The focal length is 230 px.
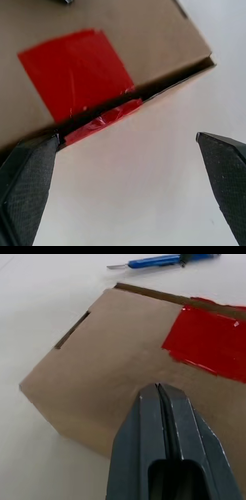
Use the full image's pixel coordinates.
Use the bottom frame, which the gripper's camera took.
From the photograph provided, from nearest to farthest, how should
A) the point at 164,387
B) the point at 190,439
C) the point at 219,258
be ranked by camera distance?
the point at 190,439 → the point at 164,387 → the point at 219,258

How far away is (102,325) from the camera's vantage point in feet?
0.42

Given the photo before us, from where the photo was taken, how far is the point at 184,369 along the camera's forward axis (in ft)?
0.34

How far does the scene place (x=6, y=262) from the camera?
31.0 centimetres

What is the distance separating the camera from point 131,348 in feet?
0.38

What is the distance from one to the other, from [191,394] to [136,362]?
0.099 ft

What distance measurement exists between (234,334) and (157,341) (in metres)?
0.04

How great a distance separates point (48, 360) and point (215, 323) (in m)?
0.09

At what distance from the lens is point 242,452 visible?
8.1cm

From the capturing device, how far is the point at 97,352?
0.383 feet

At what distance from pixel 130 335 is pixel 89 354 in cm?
2.4

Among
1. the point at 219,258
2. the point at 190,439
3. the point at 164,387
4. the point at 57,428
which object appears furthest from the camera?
the point at 219,258

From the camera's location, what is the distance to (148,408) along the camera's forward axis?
74mm

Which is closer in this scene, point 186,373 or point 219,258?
point 186,373

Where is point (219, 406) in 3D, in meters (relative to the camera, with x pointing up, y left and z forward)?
(-0.013, -0.041, 0.092)

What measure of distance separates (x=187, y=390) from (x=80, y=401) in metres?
0.05

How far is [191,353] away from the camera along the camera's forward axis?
4.34 inches

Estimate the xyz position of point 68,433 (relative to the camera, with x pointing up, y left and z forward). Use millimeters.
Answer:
(-32, 31, 133)

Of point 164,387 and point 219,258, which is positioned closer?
point 164,387

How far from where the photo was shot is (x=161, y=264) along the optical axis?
9.92 inches

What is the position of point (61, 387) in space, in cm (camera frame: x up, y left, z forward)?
(-0.5, 2.8, 10.6)

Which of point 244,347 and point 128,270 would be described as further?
point 128,270
